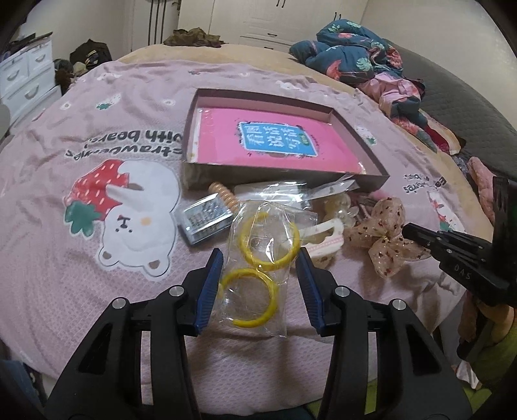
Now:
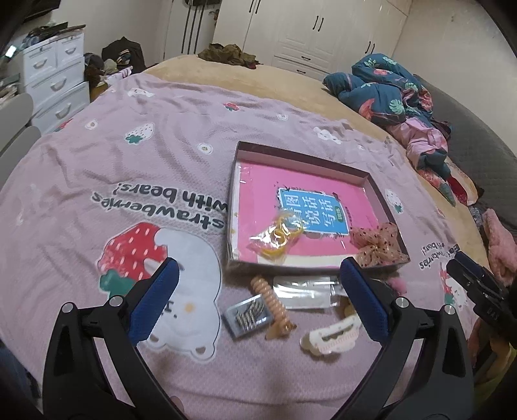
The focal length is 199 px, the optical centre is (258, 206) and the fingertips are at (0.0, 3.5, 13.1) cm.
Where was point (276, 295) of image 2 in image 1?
[236, 198]
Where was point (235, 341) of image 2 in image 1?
[191, 250]
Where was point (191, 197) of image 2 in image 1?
[153, 134]
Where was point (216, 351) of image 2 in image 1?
[171, 264]
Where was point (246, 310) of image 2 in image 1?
[201, 210]
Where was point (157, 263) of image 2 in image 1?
[118, 187]
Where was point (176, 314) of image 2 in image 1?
[131, 229]
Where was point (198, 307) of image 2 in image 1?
[155, 220]
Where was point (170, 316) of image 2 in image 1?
[125, 231]
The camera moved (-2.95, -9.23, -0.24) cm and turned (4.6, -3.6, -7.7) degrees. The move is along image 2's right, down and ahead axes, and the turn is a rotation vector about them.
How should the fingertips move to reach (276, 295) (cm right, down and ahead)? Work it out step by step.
In image 1: (236, 198)
Lens distortion: too large to triangulate
Depth ≈ 20.4 cm
Right of the camera ≈ 2.0 cm
Down from the camera ≈ 9.9 cm
Offset = (right, down, depth) − fingertips = (2.0, 9.9, 20.4) − (0.0, 3.5, 13.1) = (2.0, 6.4, 7.3) cm
Between the fingers? no
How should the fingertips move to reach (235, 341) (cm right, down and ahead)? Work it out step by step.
In image 1: (191, 250)
Lens distortion: too large to triangulate
Depth ≈ 16.9 cm
Right of the camera ≈ -2.4 cm
Down from the camera ≈ 13.8 cm
Offset = (right, down, depth) − fingertips = (-2.4, 13.8, 16.9) − (0.0, 3.5, 13.1) = (-2.4, 10.3, 3.8) cm
Between the fingers? no
